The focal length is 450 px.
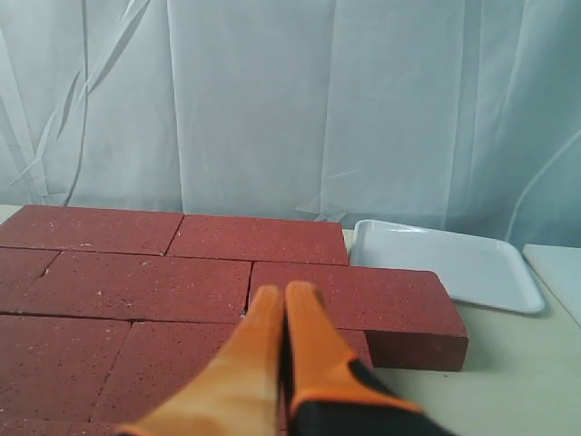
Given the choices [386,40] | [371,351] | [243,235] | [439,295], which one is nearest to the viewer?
[371,351]

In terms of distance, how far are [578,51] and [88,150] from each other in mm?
806

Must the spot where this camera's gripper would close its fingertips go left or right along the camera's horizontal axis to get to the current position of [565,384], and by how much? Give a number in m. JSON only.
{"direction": "right", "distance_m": 0.297}

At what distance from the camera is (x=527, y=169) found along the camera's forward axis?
0.755 meters

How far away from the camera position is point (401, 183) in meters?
0.779

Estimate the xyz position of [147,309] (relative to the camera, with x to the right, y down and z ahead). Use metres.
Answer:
(-0.150, 0.117, 0.478)

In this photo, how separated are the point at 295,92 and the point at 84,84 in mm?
348

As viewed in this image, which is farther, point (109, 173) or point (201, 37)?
point (109, 173)

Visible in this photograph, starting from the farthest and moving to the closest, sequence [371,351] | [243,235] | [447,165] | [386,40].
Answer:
[447,165], [386,40], [243,235], [371,351]

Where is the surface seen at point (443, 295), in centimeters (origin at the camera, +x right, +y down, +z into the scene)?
(18.3, 11.4, 53.2)

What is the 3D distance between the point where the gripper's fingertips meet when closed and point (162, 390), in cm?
31.3

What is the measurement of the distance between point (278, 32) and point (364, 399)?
684 millimetres

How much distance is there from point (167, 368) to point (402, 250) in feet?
1.447

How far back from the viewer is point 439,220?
80.2 cm

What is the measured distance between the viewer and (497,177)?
764mm

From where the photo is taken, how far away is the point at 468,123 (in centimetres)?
73.0

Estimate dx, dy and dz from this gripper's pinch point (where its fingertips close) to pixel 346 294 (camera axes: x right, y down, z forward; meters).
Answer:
(0.067, 0.080, 0.402)

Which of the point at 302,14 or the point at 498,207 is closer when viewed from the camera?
the point at 302,14

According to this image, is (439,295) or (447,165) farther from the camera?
(447,165)

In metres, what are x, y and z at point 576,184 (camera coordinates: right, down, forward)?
(0.485, -0.024, 0.761)

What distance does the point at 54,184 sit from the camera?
824mm

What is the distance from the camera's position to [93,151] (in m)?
0.793

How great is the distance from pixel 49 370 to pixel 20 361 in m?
0.031

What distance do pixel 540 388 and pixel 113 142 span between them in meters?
0.714

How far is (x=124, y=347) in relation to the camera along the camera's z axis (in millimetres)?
425

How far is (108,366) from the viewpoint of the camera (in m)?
0.405

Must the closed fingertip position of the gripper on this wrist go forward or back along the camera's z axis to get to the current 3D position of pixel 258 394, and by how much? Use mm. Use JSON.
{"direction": "back", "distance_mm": 51}
